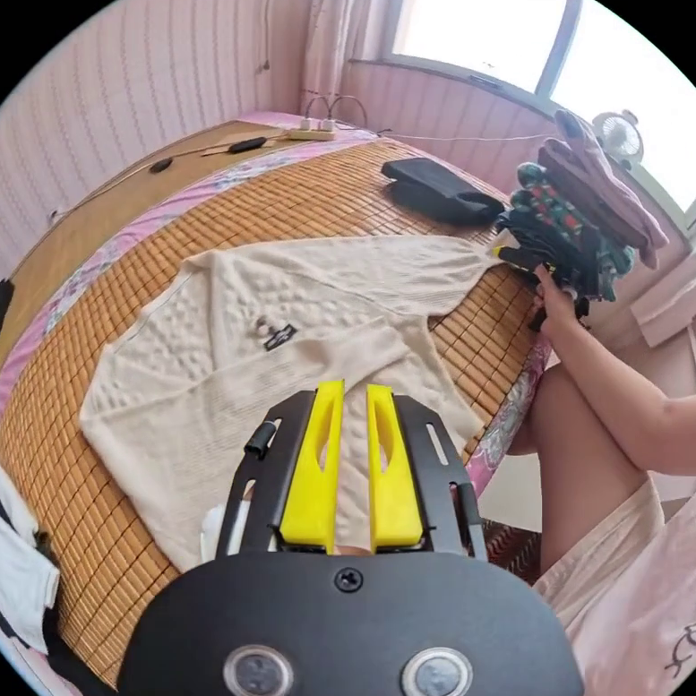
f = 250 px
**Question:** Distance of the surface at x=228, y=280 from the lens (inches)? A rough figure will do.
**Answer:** Its depth is about 15 in.

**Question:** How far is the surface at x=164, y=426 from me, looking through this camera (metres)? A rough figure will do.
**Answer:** That's 0.28 m.

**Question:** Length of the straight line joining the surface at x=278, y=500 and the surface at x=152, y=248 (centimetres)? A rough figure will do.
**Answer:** I'd say 65 cm.

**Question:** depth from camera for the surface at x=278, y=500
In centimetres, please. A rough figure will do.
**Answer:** It's about 6 cm away.

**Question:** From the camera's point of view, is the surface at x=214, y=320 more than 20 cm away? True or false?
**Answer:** true

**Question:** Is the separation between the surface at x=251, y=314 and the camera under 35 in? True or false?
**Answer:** true

